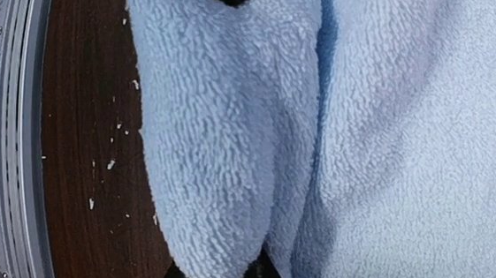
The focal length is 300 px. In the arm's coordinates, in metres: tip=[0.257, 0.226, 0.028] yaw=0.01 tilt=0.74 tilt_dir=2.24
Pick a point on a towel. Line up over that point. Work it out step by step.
Towel: at (320, 113)
Where the gripper would land: (249, 238)
Error right in the image ≈ 0.033 m
Error up in the image ≈ 0.048 m
Image right, in the arm's axes = (cos(yaw), sin(yaw)) = (cos(0.01), sin(0.01)) = (1.000, 0.010)
Image up, in the arm's axes = (-sin(yaw), cos(yaw)) = (-0.010, 1.000)
Move = error right × image right + error up × image up = 0.033 × (1.000, 0.010) + 0.048 × (-0.010, 1.000) = (0.033, 0.048) m
New position = tip + move = (0.257, 0.226) + (0.033, 0.048) = (0.290, 0.274) m
Distance to move = √(0.033² + 0.048²) = 0.058 m
Already lined up (within 0.02 m)? 0.058 ≥ 0.02, so no
